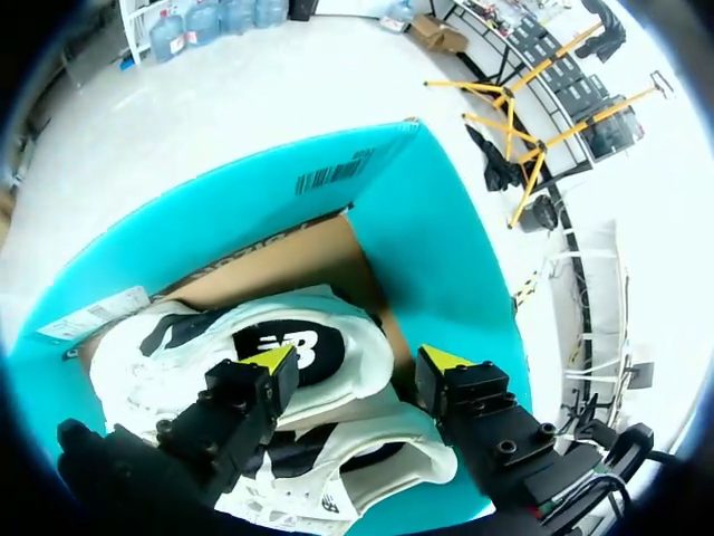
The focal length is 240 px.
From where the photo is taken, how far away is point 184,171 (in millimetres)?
828

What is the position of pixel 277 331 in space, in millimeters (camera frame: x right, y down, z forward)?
(-62, 51, 166)

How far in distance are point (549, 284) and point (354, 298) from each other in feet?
7.124

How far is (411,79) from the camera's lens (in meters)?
1.389

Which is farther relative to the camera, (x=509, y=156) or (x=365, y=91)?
(x=509, y=156)

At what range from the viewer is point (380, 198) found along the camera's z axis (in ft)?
0.546

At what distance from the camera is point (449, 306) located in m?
0.151

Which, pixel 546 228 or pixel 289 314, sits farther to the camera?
pixel 546 228

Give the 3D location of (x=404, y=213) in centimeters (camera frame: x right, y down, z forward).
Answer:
(3.0, -3.2, 15.1)

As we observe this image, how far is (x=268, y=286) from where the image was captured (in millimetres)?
206

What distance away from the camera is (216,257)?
0.526 feet

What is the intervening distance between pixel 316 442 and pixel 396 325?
0.140 metres

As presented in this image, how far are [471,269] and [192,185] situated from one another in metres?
0.138

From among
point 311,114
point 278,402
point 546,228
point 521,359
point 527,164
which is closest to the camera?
point 278,402

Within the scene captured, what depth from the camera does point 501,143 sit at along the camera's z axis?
1.611m

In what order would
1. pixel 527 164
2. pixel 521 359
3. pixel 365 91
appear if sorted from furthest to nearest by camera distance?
pixel 527 164
pixel 365 91
pixel 521 359

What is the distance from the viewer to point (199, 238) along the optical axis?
0.112 m

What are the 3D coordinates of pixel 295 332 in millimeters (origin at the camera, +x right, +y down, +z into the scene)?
(-48, 52, 169)

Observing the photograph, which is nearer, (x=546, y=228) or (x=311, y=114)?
(x=311, y=114)

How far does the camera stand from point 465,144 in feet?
4.695

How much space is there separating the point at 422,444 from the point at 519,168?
210.1cm

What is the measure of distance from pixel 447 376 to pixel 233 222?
0.130 meters

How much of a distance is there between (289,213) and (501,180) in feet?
5.948
